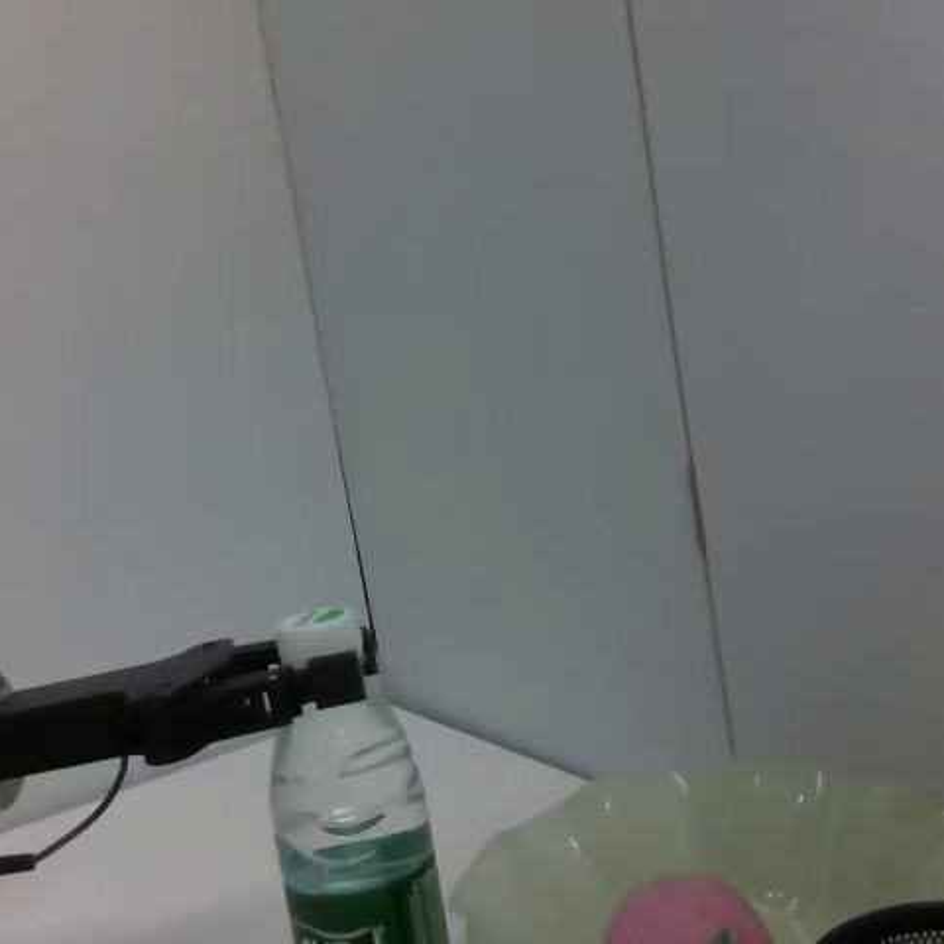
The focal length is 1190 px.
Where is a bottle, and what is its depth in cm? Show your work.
Location: (351, 848)
Edges: (271, 793), (417, 770)
Span in pixels = sqrt((417 - 271)^2 + (793 - 770)^2) = 148 px
True span: about 5.7 cm
Distance from the camera = focal length * true span / span in pixels = 1190 * 5.7 / 148 = 45.8 cm
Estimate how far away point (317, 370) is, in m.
0.931
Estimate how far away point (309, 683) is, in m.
0.442
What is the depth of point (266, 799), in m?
0.795
